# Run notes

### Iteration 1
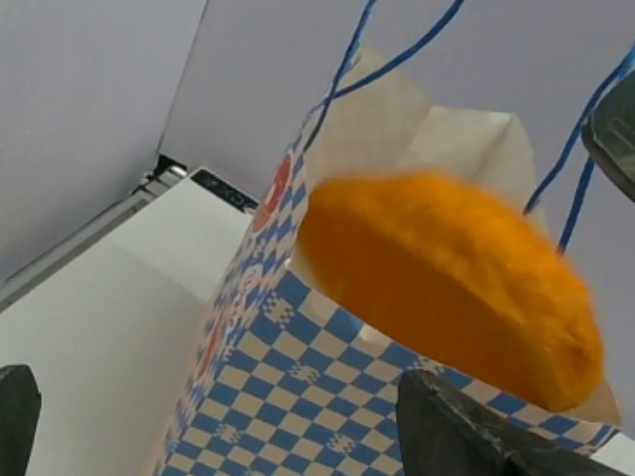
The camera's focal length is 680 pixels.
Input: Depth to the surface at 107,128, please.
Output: 0.633 metres

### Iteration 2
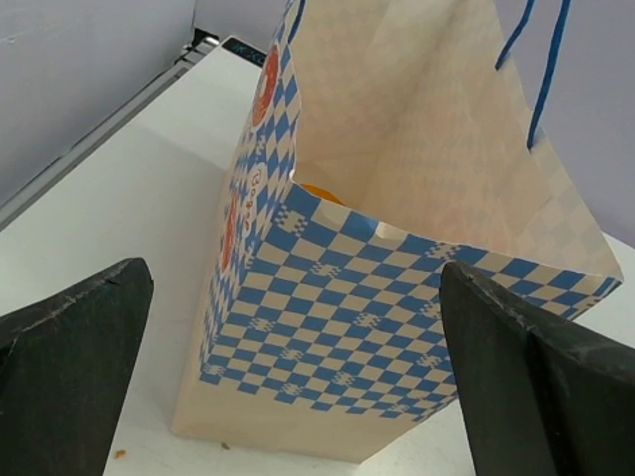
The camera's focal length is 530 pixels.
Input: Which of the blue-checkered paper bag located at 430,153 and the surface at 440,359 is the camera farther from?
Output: the blue-checkered paper bag located at 430,153
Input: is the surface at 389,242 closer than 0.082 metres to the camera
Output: nope
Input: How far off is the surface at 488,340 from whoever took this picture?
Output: 0.111 metres
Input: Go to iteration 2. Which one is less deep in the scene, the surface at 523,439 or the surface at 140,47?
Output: the surface at 523,439
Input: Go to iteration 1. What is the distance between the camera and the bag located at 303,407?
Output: 0.286 metres
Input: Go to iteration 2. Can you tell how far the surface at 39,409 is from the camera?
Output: 0.091 metres
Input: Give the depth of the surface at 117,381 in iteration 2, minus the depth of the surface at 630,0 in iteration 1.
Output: -0.469 metres
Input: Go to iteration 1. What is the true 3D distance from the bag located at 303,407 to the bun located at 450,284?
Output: 0.080 metres
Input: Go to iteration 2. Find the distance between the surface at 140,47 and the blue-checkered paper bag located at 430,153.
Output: 0.389 metres
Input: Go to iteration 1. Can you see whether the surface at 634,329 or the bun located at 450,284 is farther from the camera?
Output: the surface at 634,329
